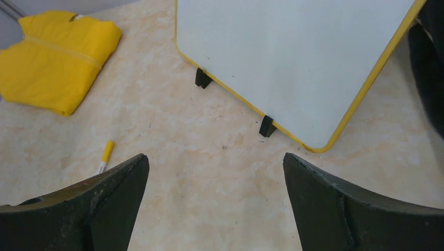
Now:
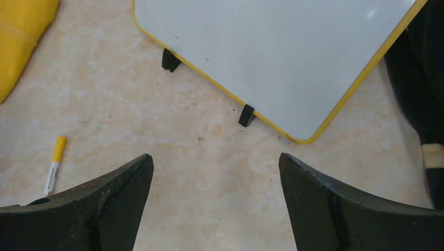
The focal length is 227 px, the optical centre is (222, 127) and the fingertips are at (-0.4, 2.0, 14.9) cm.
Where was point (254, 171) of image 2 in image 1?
[272, 179]
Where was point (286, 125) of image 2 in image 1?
[301, 134]
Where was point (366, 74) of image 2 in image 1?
[371, 83]
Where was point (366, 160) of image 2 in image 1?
[390, 174]
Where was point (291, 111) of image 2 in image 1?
[306, 120]
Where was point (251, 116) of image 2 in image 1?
[271, 127]
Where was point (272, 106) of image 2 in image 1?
[288, 116]
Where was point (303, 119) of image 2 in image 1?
[317, 128]
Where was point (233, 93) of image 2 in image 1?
[254, 106]
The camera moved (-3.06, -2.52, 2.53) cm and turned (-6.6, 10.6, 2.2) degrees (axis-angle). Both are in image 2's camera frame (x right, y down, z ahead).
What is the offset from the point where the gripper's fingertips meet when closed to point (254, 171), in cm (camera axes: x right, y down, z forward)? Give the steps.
Match in image 1: (272, 179)
Lens distortion: small
Without the rotation = (272, 179) rotated by (6.6, -10.6, -2.2) degrees = (230, 150)
Disparity in x = 230 - 254 = -24 px
Pixels from centre = 230 - 222 = 8 px
Depth = (focal length × move right - pixels from centre × move ahead) / disparity = (227 × (-3.06) - 8 × 2.53) / (-24) = (-694.62 - 20.24) / (-24) = -714.86 / (-24) = 29.8 cm
Right of the camera ≈ 4.3 cm
Down from the camera ≈ 5.9 cm
Offset = (right, down, depth) - fingertips = (4.3, 5.9, 29.8) - (-0.4, 2.0, 14.9) = (4.7, 3.9, 14.9) cm
If I closed now, would that point be between the fingertips? no
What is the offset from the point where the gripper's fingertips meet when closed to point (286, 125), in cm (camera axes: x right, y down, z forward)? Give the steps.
Match in image 1: (301, 134)
Lens distortion: small
Without the rotation = (301, 134) rotated by (6.6, -10.6, -2.2) degrees = (256, 106)
Disparity in x = 256 - 286 = -30 px
Pixels from centre = 256 - 222 = 34 px
Depth = (focal length × move right - pixels from centre × move ahead) / disparity = (227 × (-3.06) - 34 × 2.53) / (-30) = (-694.62 - 86.02) / (-30) = -780.64 / (-30) = 26.0 cm
Right of the camera = (x - centre x) × depth / focal length = (286 - 222) × 26.0 / 227 = 7.3 cm
Down from the camera = (y - centre y) × depth / focal length = (125 - 127) × 26.0 / 227 = -0.2 cm
Offset = (right, down, depth) - fingertips = (7.3, -0.2, 26.0) - (-0.4, 2.0, 14.9) = (7.7, -2.2, 11.1) cm
If I closed now, would that point be between the fingertips? no
